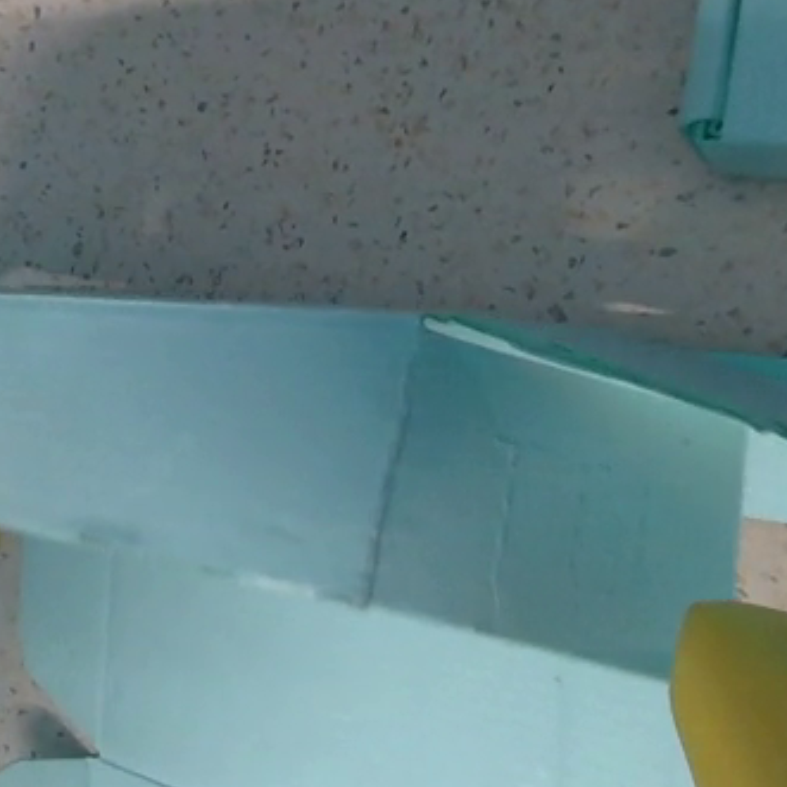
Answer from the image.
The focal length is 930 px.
lateral delta fingertips to the paper box seen at (362, 567)
[centimetres] Tell me briefly.
Should be 0.9 cm to the right.
What's the along-axis gap between the gripper tips and the paper box seen at (362, 567), in centimetres? Tell me briefly.
1.9 cm or so.
